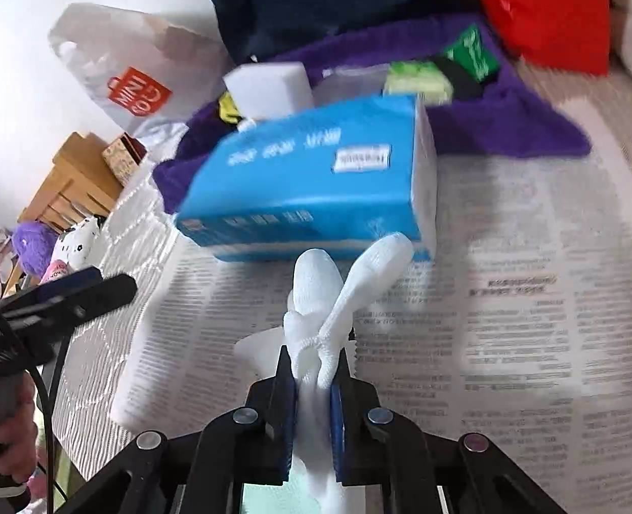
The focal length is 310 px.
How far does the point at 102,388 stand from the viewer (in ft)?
0.759

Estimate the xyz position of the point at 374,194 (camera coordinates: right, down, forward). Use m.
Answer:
(0.024, -0.026, 0.125)

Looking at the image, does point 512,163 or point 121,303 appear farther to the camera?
point 512,163

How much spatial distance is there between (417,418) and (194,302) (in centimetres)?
17.7

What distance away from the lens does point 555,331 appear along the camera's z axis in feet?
0.356

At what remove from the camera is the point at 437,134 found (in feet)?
0.592

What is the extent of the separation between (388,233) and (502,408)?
9.4 centimetres

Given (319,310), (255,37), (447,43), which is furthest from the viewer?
(255,37)

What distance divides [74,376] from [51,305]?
25.6cm

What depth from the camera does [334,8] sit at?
33.0 cm

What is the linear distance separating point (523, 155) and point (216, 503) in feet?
0.730

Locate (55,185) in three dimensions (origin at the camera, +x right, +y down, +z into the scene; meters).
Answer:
(-1.014, -0.299, 0.881)

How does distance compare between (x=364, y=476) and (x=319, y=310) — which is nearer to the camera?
(x=364, y=476)

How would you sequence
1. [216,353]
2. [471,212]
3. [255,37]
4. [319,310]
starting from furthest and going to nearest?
1. [255,37]
2. [216,353]
3. [471,212]
4. [319,310]

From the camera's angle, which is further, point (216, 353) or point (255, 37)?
point (255, 37)

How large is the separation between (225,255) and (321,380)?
0.451ft

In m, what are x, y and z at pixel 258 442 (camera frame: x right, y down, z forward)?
(-0.015, 0.048, 0.070)

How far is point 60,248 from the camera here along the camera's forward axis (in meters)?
1.198

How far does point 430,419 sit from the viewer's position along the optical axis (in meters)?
0.115

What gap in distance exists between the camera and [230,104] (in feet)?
1.127

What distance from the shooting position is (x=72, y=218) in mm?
1157

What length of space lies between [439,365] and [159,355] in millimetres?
197

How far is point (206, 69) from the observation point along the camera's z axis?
16.43 inches
